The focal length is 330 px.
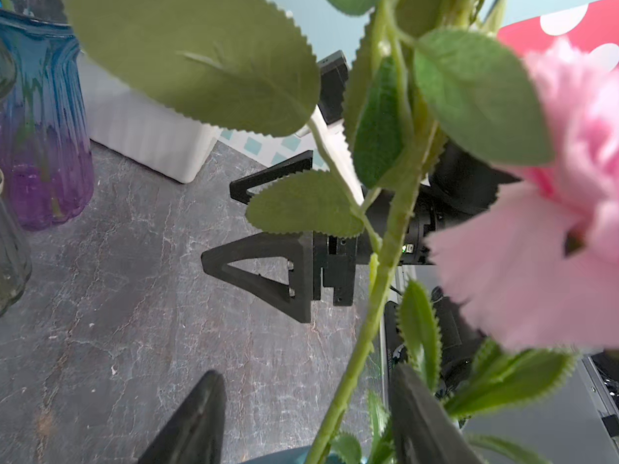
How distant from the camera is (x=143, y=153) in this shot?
447 millimetres

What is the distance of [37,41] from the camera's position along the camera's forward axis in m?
0.218

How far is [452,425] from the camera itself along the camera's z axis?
0.075 meters

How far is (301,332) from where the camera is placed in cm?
44.1

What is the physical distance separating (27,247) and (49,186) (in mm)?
57

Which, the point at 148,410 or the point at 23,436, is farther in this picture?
the point at 148,410

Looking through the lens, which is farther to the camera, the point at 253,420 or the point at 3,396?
the point at 253,420

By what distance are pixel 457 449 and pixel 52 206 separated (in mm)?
398

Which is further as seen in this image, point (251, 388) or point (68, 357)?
point (251, 388)

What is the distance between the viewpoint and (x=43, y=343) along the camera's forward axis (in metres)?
0.301

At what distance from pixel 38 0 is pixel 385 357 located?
526mm

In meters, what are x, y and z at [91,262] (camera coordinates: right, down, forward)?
(-0.236, 0.029, 0.359)

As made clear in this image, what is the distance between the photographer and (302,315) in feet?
0.729

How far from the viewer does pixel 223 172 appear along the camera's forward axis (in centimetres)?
54.4

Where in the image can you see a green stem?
(344, 390)

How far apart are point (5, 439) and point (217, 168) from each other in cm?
38.1

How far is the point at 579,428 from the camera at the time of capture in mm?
609

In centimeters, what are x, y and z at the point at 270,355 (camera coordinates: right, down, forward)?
(-4.6, 13.4, 40.3)
